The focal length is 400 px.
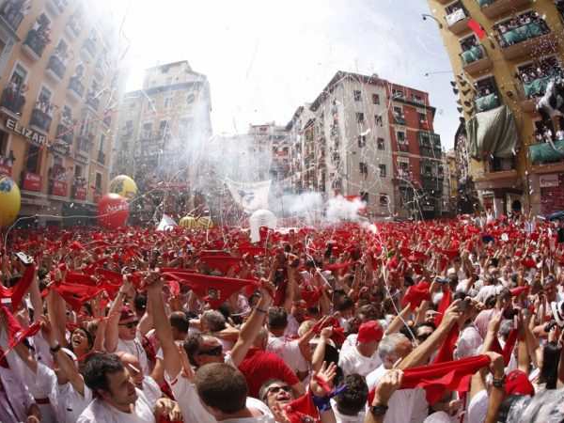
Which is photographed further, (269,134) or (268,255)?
(269,134)

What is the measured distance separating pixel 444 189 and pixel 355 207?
27.6 meters

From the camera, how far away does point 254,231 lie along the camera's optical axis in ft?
31.1

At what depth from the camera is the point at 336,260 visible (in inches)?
357

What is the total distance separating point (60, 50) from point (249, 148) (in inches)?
1107

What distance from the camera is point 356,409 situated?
89.7 inches

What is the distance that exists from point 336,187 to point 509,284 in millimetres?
28491

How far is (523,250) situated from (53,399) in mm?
10369

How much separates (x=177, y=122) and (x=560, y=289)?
104ft

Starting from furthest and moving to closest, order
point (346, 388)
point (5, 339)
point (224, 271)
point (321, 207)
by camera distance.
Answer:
point (321, 207), point (224, 271), point (5, 339), point (346, 388)

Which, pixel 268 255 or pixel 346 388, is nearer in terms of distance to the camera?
pixel 346 388

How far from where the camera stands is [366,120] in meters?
34.8

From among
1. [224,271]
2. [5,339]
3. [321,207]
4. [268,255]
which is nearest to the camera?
[5,339]

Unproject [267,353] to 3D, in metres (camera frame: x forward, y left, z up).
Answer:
(2.91, 0.11, -1.05)

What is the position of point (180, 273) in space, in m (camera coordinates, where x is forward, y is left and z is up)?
(4.00, 1.03, -0.63)

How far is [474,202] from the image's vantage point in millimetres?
32706

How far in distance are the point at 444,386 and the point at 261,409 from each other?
99 centimetres

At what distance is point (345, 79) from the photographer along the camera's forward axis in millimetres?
33645

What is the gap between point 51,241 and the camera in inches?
421

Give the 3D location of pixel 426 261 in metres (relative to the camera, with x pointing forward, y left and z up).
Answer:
(8.56, -3.08, -1.08)

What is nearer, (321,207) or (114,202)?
(114,202)

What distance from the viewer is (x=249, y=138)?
37205 millimetres

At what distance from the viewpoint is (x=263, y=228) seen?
40.7 ft
